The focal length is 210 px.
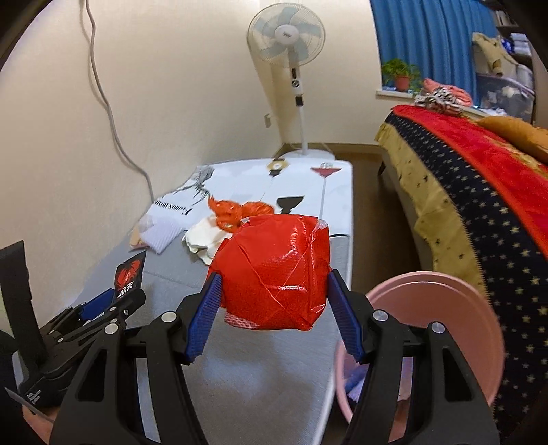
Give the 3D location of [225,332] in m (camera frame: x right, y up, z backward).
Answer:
(-0.058, -0.130, -0.225)

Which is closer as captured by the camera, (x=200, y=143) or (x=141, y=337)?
(x=141, y=337)

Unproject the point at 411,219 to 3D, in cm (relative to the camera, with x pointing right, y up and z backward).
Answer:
(44.5, 1.8, -57.6)

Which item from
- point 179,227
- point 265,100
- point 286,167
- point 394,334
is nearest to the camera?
point 394,334

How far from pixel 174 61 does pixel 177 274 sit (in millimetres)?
624

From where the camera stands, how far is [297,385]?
6.35 inches

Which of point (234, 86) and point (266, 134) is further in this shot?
point (266, 134)

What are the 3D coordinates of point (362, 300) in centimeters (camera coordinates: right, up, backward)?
(4.0, -3.4, -8.4)

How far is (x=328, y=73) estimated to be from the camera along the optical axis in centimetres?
113.8

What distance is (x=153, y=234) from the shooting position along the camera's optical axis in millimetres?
369

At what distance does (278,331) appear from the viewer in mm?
217

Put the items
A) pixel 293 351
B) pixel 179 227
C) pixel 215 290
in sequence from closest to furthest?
pixel 215 290 → pixel 293 351 → pixel 179 227

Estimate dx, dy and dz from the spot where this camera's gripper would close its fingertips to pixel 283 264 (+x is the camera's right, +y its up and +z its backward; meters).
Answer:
(0.004, 0.017, 0.023)

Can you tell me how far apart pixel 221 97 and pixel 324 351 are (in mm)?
909

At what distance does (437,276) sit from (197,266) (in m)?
0.377

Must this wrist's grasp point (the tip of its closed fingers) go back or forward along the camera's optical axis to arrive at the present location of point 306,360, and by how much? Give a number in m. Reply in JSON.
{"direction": "forward", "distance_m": 0.053}

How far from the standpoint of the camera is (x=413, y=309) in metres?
0.260

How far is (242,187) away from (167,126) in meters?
0.298

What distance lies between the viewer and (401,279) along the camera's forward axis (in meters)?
0.247

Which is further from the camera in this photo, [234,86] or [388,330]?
[234,86]

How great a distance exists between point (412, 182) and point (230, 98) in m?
0.809

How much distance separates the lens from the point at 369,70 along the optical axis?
1042 millimetres

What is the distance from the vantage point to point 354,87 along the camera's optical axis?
1161mm

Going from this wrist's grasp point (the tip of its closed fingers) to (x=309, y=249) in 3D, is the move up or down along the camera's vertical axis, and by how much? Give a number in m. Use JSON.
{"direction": "up", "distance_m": 0.023}

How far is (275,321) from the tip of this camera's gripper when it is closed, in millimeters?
31

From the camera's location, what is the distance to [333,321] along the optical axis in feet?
0.698

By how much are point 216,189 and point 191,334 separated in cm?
49.9
